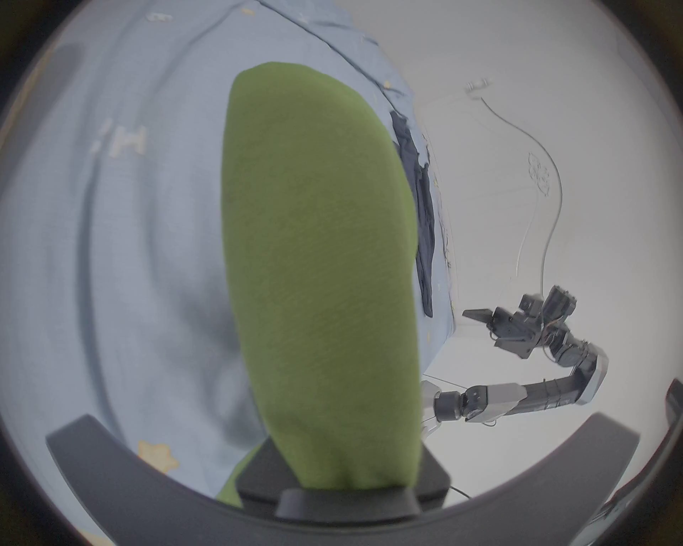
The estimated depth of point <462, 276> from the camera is 31.7 inches.
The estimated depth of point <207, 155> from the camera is 4.8 inches.
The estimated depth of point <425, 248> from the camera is 20.2 inches.
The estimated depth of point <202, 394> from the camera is 4.2 inches.
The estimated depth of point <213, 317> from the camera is 4.9 inches.
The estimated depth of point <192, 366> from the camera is 4.1 inches.
